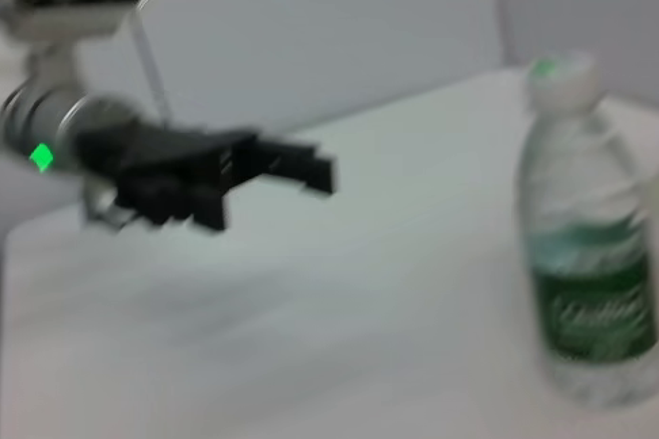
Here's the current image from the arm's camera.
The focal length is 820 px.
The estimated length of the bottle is 176 mm.
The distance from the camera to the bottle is 380 mm.
